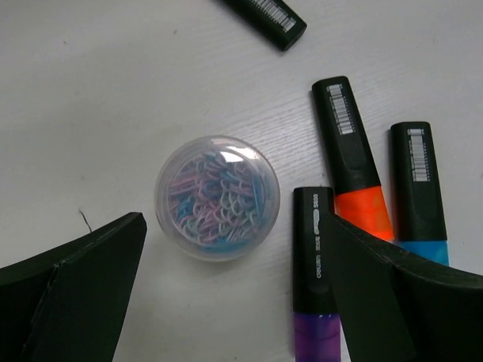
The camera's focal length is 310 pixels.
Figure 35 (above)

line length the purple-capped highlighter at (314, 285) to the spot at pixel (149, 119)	14.4 centimeters
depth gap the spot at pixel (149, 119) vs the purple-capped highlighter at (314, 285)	3.0 centimeters
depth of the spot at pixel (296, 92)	20.4 centimeters
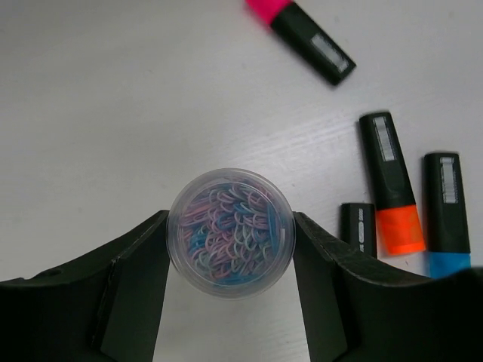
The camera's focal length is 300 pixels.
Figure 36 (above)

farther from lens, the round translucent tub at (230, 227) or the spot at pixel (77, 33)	the spot at pixel (77, 33)
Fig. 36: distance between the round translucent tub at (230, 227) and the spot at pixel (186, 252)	2.3 centimeters
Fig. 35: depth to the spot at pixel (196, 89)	20.6 centimeters
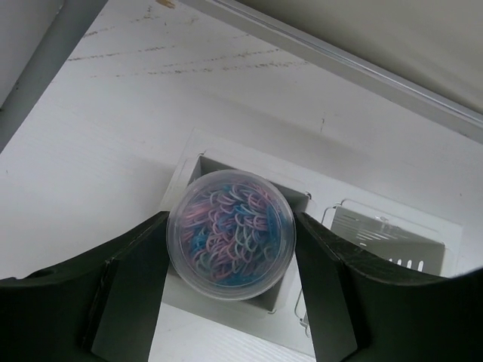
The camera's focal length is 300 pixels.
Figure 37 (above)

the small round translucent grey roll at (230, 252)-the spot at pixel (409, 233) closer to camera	the small round translucent grey roll at (230, 252)
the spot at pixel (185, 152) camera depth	18.9 centimeters
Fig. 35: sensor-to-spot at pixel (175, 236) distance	14.8 centimeters
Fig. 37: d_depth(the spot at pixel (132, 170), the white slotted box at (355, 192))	12.5 centimeters
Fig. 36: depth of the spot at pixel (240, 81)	23.6 centimeters
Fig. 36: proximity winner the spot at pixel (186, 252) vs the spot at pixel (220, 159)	the spot at pixel (186, 252)
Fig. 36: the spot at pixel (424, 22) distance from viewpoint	23.7 centimeters
